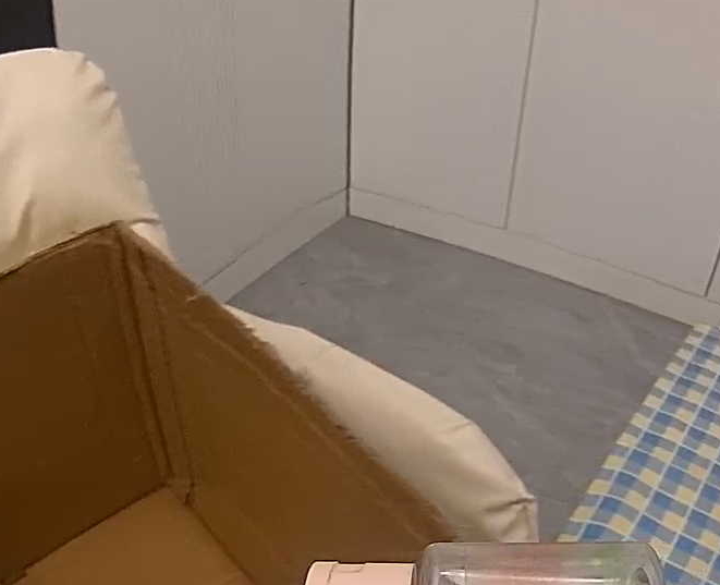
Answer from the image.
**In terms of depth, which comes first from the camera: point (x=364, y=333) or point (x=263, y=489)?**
Point (x=263, y=489)

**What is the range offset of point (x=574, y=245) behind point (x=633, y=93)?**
0.24 meters

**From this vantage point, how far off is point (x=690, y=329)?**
1.32 meters

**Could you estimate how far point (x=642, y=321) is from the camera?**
1.35 meters

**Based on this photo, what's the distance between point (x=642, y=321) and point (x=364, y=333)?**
0.59 meters

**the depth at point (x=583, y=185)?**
1.33 meters

